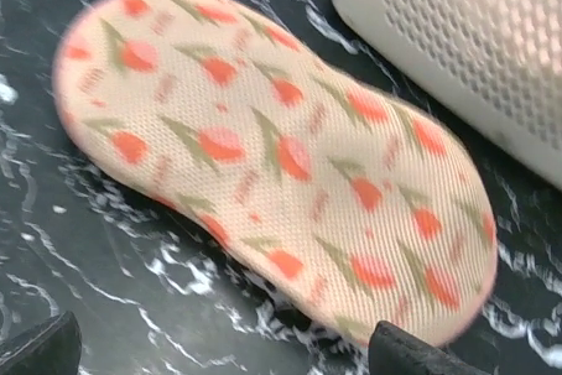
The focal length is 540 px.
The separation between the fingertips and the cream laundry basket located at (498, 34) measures 32.8 cm.
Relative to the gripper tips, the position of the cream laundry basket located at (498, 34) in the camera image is higher.
